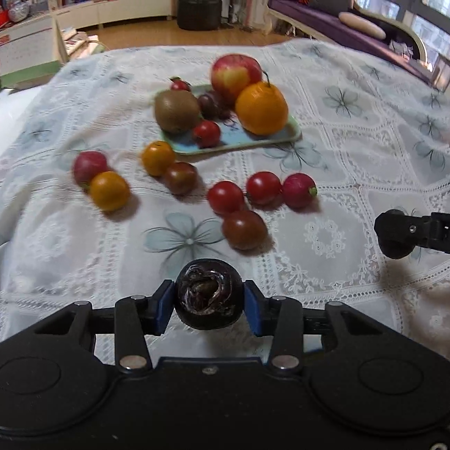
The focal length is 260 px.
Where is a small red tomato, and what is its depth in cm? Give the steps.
Pixel: (207, 133)
Edge pixels: (192, 134), (221, 134)
Size in the image = 221 − 192 = 29 px
Physical size ≈ 3.3 cm
Distance = focal length × physical size / size in the image = 260 × 3.3 / 29 = 29.6 cm
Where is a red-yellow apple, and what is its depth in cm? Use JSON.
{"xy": [235, 74], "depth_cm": 30.3}
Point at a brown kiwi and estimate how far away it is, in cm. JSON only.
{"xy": [177, 111], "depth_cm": 28.8}
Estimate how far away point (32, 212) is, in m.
0.229
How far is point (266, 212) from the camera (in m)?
0.259
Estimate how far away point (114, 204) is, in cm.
23.0
